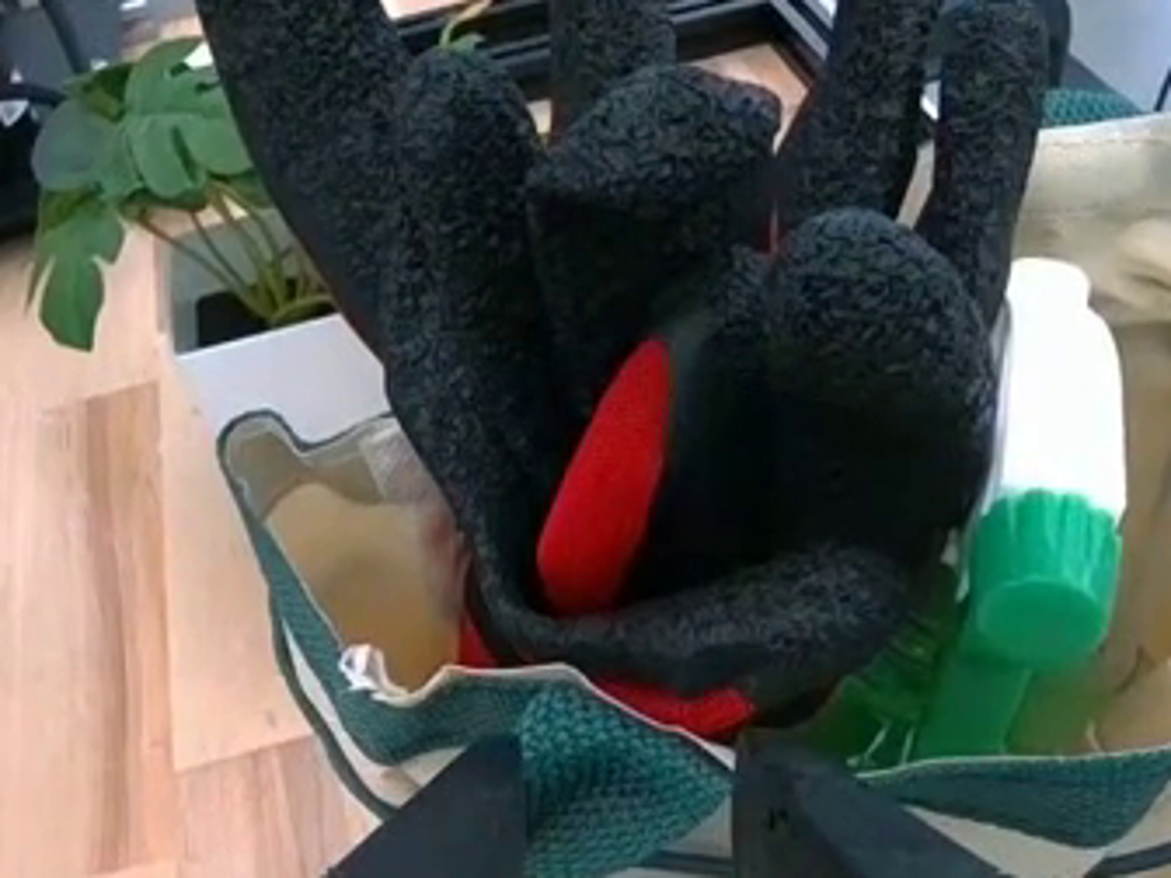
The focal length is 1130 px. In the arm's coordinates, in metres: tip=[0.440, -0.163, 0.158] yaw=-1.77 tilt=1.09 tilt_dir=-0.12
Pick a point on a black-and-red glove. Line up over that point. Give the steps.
Black-and-red glove: pixel (681, 336)
Where the gripper would land: (637, 796)
Gap right in the image ~ 0.008 m
Gap up in the image ~ 0.046 m
Image right, in the arm's axes = (cos(yaw), sin(yaw)) = (cos(-1.77), sin(-1.77)) = (-0.198, -0.980)
Image up, in the arm's axes = (-sin(yaw), cos(yaw)) = (0.980, -0.198)
Move = gap right * image right + gap up * image up = 0.008 * (-0.198, -0.980) + 0.046 * (0.980, -0.198) = (0.043, -0.017) m
Goal = tip + move = (0.440, -0.163) + (0.043, -0.017) = (0.483, -0.180) m
Length of the move = sqrt(0.043**2 + (-0.017)**2) = 0.046 m
Lined up before the move (within 0.02 m)? 0.046 >= 0.02, so no
